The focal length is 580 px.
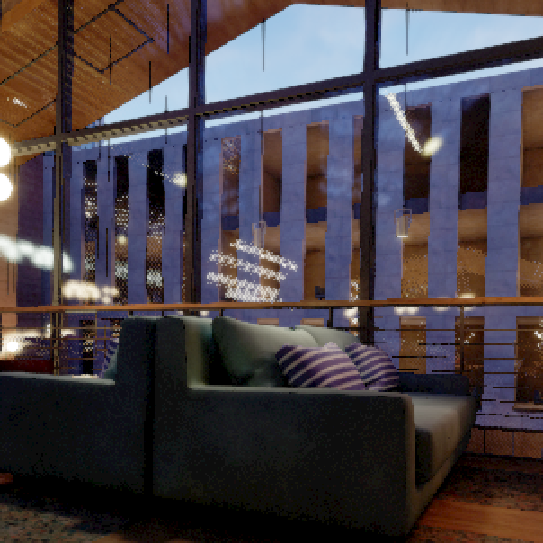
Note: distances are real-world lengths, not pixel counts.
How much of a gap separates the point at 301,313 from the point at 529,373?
11.2 meters

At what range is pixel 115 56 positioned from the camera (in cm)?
979

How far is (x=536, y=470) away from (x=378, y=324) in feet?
63.2

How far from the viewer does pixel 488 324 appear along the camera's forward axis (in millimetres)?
21223

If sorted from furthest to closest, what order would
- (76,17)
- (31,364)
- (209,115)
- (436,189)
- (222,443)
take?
(436,189) → (76,17) → (209,115) → (31,364) → (222,443)

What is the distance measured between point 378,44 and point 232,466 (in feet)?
16.6

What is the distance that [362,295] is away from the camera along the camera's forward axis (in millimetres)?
5698

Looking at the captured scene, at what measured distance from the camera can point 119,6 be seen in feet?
29.0

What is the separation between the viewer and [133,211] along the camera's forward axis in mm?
28190

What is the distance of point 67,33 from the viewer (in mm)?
7794

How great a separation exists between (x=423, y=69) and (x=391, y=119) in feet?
61.1

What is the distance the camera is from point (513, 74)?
72.8ft

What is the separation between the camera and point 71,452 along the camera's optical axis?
8.09ft

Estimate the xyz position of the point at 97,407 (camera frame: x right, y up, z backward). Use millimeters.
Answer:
(-774, -610, -2439)

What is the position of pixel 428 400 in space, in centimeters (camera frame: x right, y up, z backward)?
(90, -76, -332)

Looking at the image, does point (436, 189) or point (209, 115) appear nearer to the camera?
point (209, 115)

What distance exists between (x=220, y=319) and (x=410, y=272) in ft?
91.8

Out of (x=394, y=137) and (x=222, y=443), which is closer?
(x=222, y=443)

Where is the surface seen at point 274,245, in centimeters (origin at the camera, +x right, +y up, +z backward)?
(2, 110, -3011)

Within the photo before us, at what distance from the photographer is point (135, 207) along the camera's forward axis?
28160 mm

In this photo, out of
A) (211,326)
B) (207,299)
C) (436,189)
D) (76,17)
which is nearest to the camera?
(211,326)

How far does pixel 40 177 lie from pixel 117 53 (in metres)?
15.3

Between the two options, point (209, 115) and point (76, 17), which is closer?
point (209, 115)
